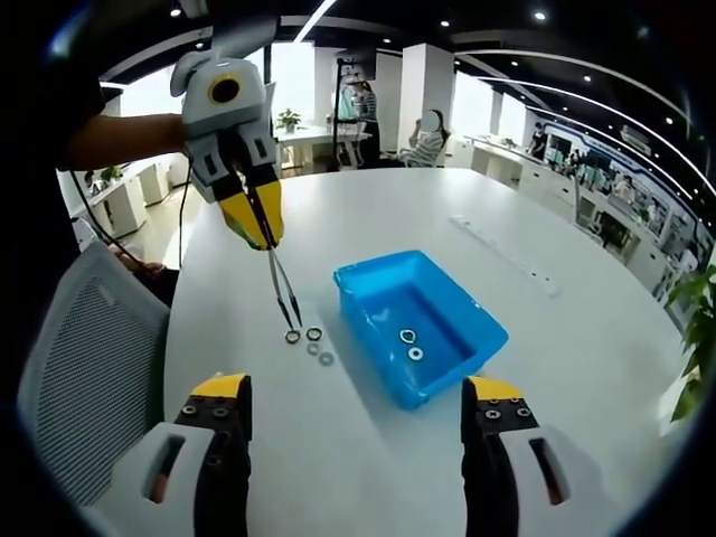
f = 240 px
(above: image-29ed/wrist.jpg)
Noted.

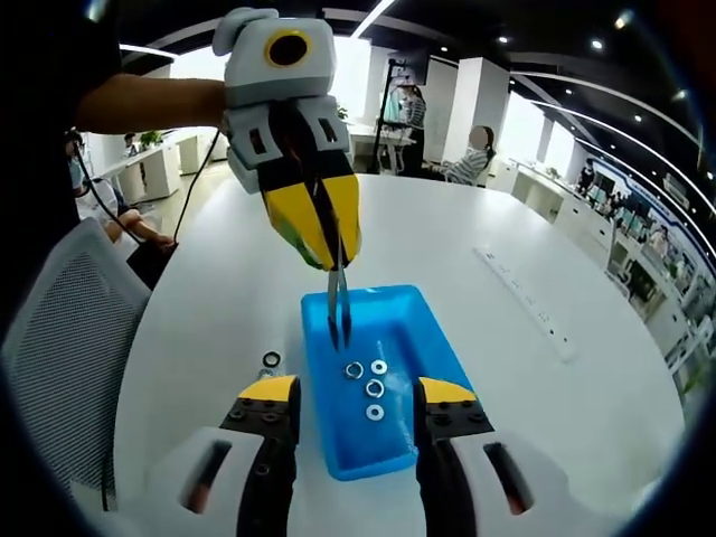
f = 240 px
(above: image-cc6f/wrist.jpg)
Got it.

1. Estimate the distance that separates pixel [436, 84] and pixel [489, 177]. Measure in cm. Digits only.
194.8
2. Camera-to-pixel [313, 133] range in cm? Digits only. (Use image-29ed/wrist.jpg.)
220.3
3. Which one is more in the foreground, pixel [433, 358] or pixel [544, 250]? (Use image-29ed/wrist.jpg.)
pixel [433, 358]
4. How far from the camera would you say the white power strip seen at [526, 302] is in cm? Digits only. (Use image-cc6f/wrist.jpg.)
32.7
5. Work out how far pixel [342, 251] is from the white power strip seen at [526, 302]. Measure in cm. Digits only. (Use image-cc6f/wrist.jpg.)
36.4
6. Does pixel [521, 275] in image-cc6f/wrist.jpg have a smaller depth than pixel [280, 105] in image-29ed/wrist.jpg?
Yes.
